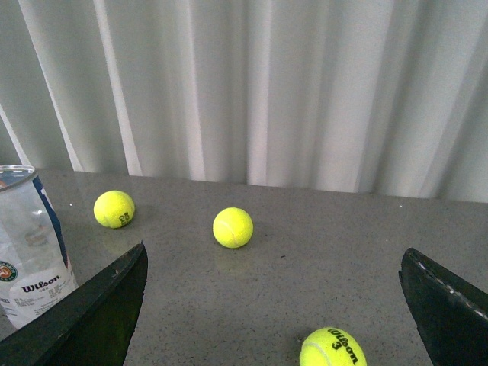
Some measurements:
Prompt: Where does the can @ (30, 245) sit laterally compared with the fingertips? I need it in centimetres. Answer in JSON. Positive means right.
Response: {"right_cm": -21.4}

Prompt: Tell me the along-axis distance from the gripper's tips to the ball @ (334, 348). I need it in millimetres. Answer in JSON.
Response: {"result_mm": 103}

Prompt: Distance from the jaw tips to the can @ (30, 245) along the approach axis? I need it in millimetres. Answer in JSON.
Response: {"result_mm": 145}

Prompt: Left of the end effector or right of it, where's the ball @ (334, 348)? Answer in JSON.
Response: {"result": "right"}

